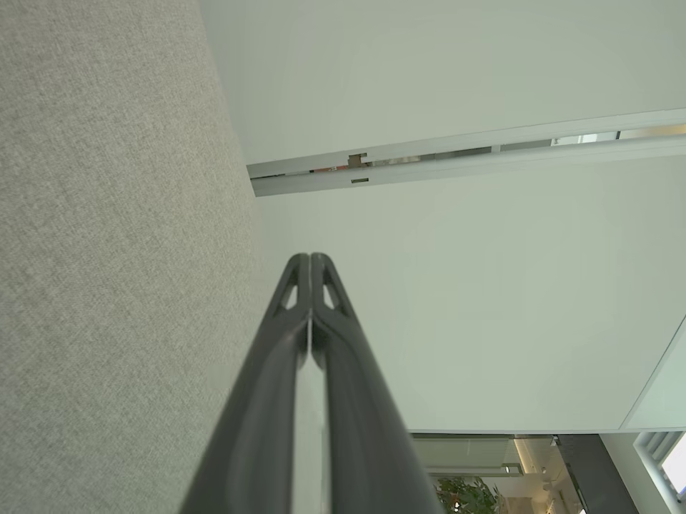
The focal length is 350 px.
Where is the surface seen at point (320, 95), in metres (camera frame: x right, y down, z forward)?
(-0.038, -0.288, 0.610)

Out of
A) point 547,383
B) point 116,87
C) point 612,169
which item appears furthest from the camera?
point 547,383

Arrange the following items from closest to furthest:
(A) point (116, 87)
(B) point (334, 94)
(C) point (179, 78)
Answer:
(A) point (116, 87) < (C) point (179, 78) < (B) point (334, 94)

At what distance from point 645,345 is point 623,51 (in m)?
0.708

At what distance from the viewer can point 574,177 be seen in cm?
69.7

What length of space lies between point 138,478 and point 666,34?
34.36 inches

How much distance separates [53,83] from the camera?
141 millimetres

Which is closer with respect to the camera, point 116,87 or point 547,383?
point 116,87

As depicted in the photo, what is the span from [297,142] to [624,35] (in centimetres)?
55.3

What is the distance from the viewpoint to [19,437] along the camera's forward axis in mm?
121

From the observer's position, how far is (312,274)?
92mm

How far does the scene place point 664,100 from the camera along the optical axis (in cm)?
61.9

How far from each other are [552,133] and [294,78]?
1.548 ft

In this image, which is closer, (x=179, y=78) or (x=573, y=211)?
(x=179, y=78)

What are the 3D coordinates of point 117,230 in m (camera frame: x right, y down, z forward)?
(-0.122, -0.015, 0.176)

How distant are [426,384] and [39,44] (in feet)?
3.633

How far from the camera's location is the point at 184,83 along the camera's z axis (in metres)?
0.257

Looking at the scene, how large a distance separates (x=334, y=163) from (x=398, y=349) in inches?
21.85

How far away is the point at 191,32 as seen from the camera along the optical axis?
0.920ft

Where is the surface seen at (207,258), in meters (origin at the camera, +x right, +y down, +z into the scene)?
(-0.108, 0.001, 0.271)

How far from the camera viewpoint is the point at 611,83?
1.990 feet

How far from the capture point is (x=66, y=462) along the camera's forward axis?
140mm

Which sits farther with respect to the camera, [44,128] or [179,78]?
[179,78]
